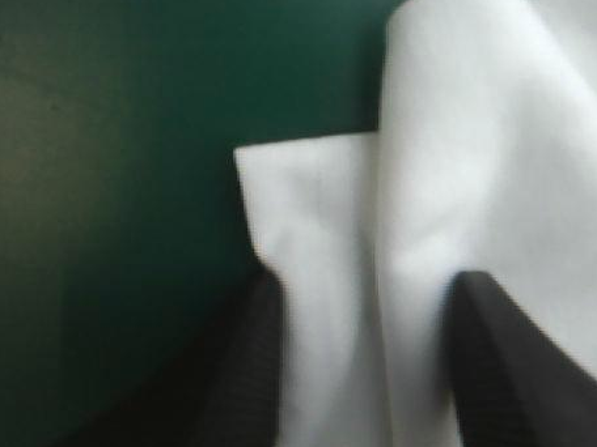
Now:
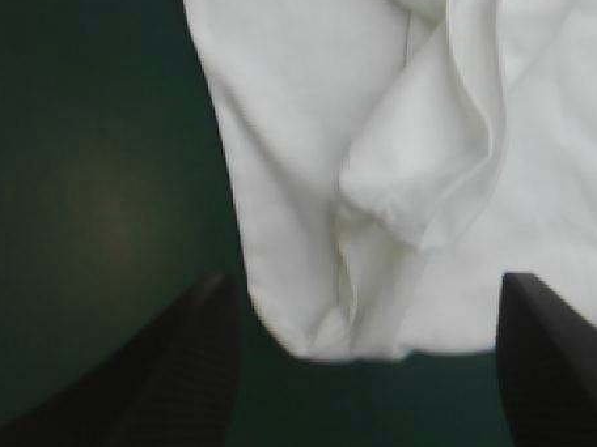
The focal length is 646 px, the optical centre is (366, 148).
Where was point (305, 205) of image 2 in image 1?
out of view
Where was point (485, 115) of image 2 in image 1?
out of view
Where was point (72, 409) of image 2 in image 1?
on the gripper
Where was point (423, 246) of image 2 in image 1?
out of view
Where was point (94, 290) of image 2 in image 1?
out of view
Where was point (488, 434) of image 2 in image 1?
out of view
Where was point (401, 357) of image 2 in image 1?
out of view
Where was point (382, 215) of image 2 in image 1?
out of view
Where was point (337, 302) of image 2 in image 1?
out of view
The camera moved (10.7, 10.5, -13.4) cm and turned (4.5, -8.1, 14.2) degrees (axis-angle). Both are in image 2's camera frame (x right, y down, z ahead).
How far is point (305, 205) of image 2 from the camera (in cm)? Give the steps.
Match in image 1: out of view, so can't triangulate
Depth by eye: about 26.3 cm
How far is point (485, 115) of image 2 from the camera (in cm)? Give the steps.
Match in image 1: out of view, so can't triangulate
Depth by eye: about 26.2 cm
